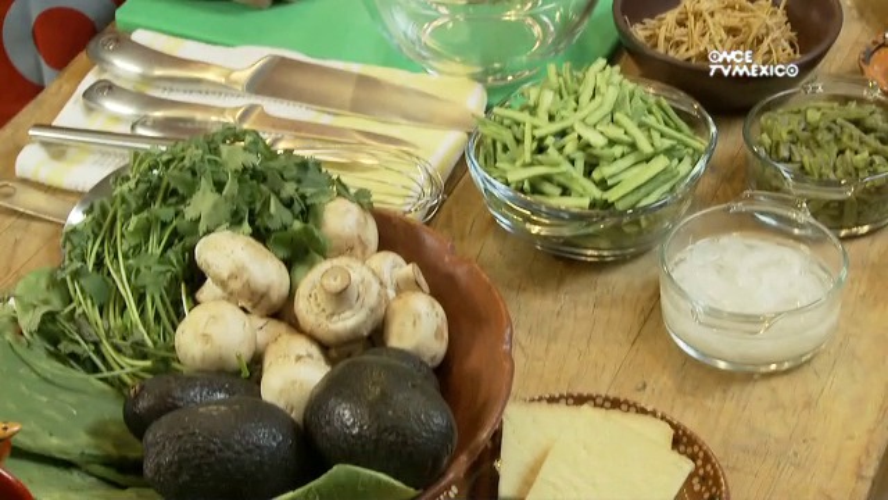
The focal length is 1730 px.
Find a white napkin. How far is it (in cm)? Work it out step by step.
Position in the image: (103, 163)
Opposite edges: (15, 159), (486, 96)
Size in pixels = √((486 - 15)² + (159 - 96)²) = 475 px
Real size ≈ 36.9 cm
Depth = focal length · real size / size in pixels = 1730 · 36.9 / 475 = 134.4 cm
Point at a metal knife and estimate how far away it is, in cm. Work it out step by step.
Position in the image: (283, 82)
Opposite edges: (86, 49), (472, 115)
Size in pixels = √((472 - 86)² + (115 - 49)²) = 392 px
Real size ≈ 31.4 cm
Depth = focal length · real size / size in pixels = 1730 · 31.4 / 392 = 138.6 cm
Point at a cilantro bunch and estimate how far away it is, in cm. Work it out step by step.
Position in the image: (160, 242)
Opposite edges: (32, 339), (310, 159)
Size in pixels = √((310 - 32)² + (339 - 159)²) = 331 px
Real size ≈ 21.3 cm
Depth = focal length · real size / size in pixels = 1730 · 21.3 / 331 = 111.3 cm
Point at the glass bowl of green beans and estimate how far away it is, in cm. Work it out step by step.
Position in the image: (591, 160)
Opposite edges: (469, 171), (713, 149)
Size in pixels = √((713 - 469)² + (171 - 149)²) = 245 px
Real size ≈ 17.3 cm
Depth = focal length · real size / size in pixels = 1730 · 17.3 / 245 = 122.2 cm
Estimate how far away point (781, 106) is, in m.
1.298
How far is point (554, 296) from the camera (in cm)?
121.5
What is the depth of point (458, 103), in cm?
135.6
